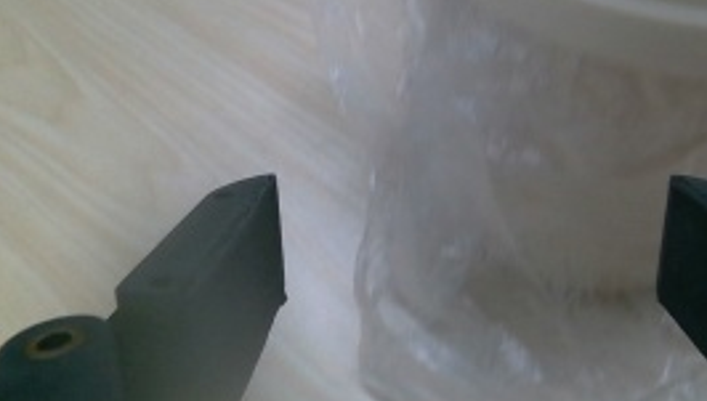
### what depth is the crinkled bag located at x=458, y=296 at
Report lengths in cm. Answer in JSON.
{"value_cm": 19.6}

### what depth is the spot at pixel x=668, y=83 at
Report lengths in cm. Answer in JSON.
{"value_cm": 11.1}

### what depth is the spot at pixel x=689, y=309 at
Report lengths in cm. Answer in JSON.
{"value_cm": 8.6}

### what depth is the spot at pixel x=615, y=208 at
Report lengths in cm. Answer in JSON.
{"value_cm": 14.4}

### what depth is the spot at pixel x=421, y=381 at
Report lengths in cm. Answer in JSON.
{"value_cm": 20.0}

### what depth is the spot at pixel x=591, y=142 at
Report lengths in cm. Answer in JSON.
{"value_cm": 12.9}

